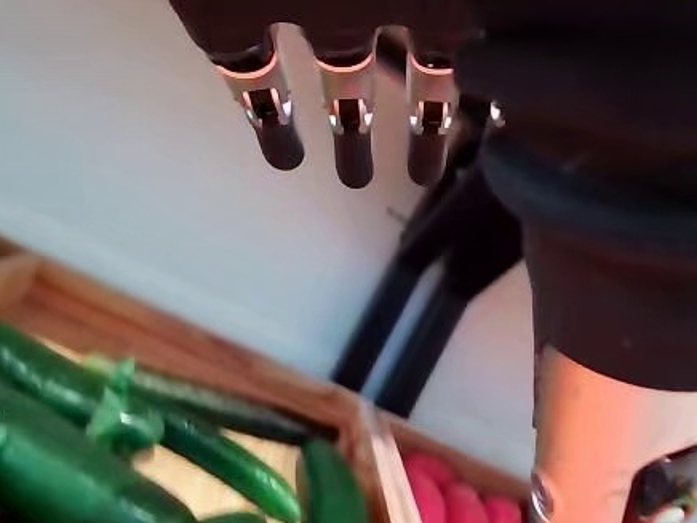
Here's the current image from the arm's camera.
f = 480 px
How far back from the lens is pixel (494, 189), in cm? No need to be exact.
Around 7 cm.

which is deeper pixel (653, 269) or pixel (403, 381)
Farther: pixel (403, 381)

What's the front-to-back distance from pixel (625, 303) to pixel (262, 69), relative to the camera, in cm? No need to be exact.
My estimate is 8 cm.

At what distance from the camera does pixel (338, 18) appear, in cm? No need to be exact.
I'd say 8 cm.

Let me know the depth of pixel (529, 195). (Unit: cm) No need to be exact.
Around 6 cm.

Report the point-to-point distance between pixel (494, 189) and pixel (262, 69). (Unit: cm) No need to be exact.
Straight line: 9 cm.

